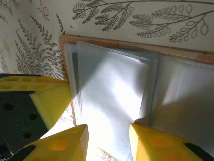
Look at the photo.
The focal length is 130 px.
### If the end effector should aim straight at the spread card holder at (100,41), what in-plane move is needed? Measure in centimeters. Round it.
Relative to where the gripper currently aims, the spread card holder at (100,41) lies 1 cm to the left and 6 cm up.

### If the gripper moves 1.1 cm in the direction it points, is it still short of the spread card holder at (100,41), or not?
Yes.

